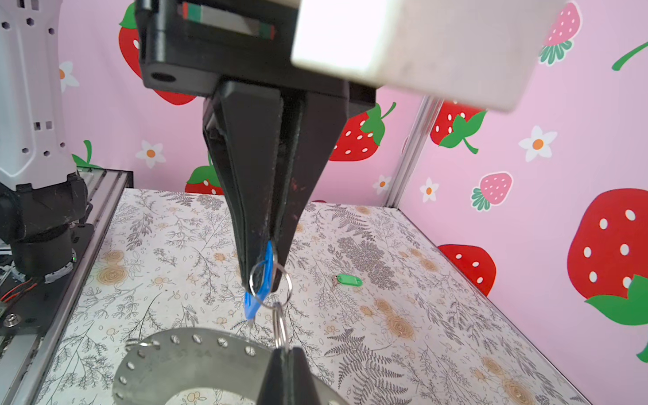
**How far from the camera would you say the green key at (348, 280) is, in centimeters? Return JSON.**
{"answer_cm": 56.4}

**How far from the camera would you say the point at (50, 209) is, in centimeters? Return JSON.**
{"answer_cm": 31.8}

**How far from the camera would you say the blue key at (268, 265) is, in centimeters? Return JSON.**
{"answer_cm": 12.1}

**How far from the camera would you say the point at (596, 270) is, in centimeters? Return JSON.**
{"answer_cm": 53.1}

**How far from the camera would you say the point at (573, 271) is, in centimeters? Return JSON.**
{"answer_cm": 55.7}

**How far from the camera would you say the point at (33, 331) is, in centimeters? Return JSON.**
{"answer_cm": 30.9}

